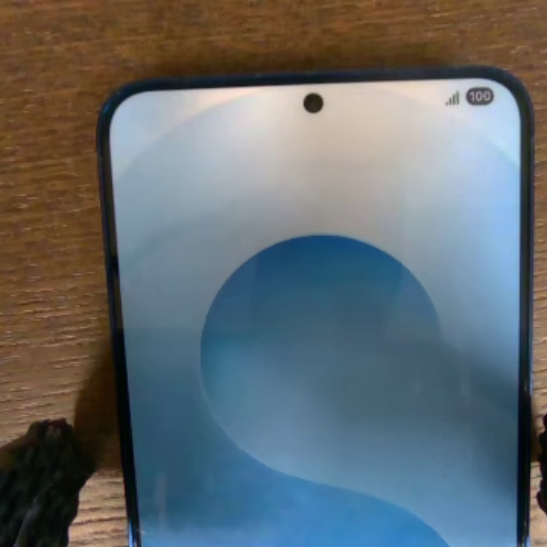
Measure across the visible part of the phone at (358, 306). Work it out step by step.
Actual size: about 7.7 cm
Opposite edges: (110, 306), (531, 306)
Apparent size = 531 - 110 = 421 px
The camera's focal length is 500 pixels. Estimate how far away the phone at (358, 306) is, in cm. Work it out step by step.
Depth = focal length * actual size / apparent size = 500 * 7.7 / 421 = 9.1 cm
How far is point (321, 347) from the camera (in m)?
0.090
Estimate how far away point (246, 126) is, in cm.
8.6
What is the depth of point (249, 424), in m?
0.091
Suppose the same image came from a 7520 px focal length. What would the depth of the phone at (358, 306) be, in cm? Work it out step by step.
Depth = focal length * actual size / apparent size = 7520 * 7.7 / 421 = 137.5 cm
